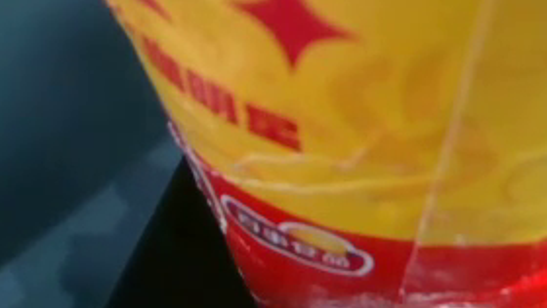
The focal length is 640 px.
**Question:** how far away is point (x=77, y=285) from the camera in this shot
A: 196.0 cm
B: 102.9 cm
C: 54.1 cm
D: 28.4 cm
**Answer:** D

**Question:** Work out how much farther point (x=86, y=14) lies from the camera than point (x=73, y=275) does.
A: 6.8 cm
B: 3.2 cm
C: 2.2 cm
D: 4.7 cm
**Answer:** A

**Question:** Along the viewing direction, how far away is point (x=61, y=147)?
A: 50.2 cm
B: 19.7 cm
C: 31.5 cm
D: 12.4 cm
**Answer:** C

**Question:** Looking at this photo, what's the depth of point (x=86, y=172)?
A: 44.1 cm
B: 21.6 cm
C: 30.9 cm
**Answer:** C

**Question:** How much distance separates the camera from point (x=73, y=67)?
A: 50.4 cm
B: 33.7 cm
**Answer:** B

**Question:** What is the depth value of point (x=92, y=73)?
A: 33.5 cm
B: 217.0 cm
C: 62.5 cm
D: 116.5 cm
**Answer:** A

